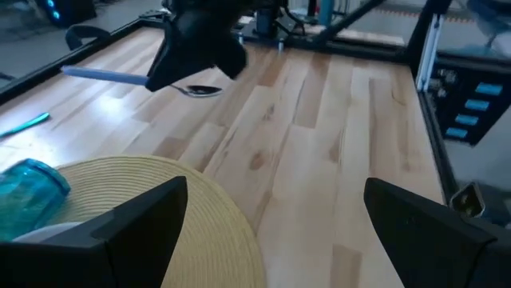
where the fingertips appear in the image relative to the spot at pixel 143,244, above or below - above
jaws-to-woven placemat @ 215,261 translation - 0.055 m left, 0.155 m down, 0.121 m forward
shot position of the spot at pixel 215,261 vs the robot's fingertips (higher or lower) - lower
